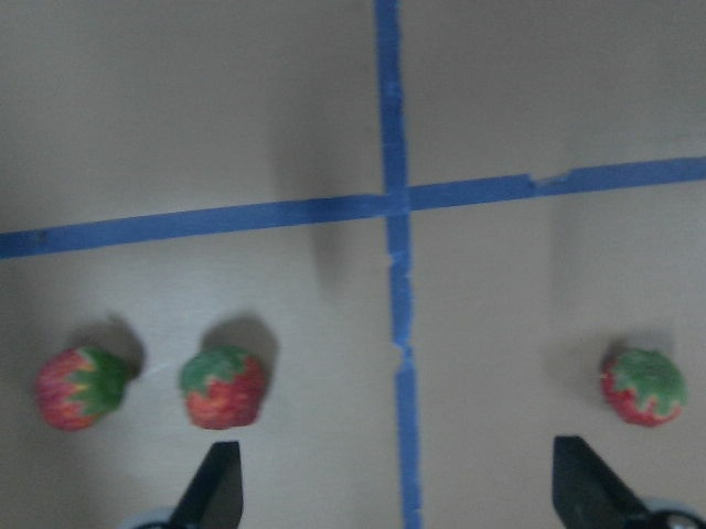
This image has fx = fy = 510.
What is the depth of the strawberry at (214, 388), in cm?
18.8
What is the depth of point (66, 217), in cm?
19.5
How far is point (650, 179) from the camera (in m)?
0.209
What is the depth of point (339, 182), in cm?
19.9
